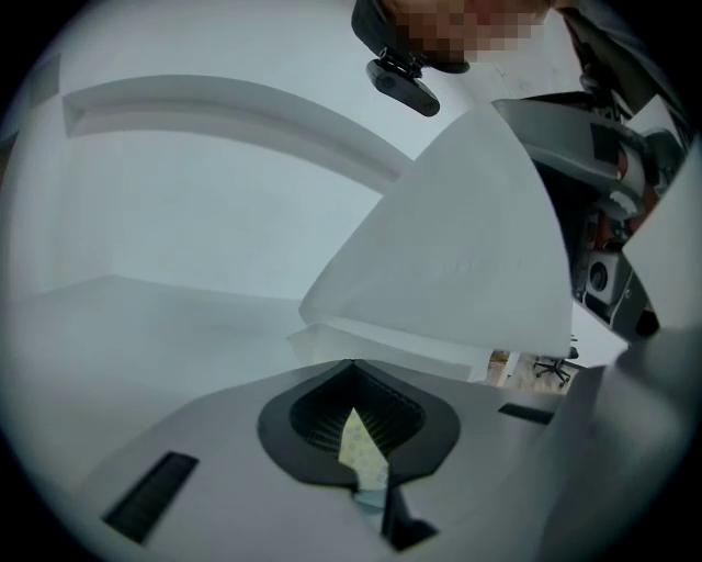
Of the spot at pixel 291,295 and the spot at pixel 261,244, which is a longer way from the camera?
Looks like the spot at pixel 291,295.
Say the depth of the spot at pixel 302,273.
It's 693 mm away.
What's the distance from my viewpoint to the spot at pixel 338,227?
That's 733 mm.
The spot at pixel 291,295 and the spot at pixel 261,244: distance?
246 mm or so.
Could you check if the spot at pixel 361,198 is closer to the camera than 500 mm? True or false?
False.
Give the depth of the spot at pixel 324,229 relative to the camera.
Roughly 705 mm from the viewpoint.
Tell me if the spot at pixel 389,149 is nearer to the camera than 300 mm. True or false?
False.
